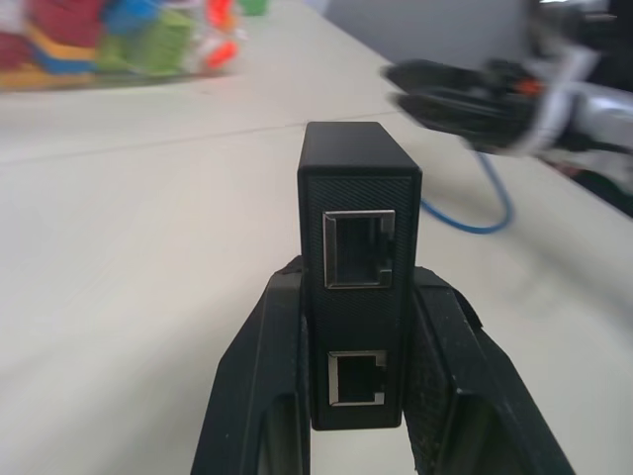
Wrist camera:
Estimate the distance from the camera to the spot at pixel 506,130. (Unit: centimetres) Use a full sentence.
From the lens, the spot at pixel 506,130 is about 27.9 cm away.
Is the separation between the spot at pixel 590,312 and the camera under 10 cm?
No
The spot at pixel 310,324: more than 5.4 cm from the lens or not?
Yes
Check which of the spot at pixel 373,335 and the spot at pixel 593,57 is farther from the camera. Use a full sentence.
Comparing the spot at pixel 593,57 and the spot at pixel 373,335, the more distant object is the spot at pixel 593,57.
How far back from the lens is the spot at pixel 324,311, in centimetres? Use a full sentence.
Looking through the camera, the spot at pixel 324,311 is about 7.3 cm away.
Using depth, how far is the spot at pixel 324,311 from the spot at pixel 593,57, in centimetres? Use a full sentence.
The 3D distance between the spot at pixel 324,311 and the spot at pixel 593,57 comes to 28.7 cm.
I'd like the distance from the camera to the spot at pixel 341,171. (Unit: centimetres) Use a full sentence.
In this image, the depth of the spot at pixel 341,171 is roughly 6.8 cm.
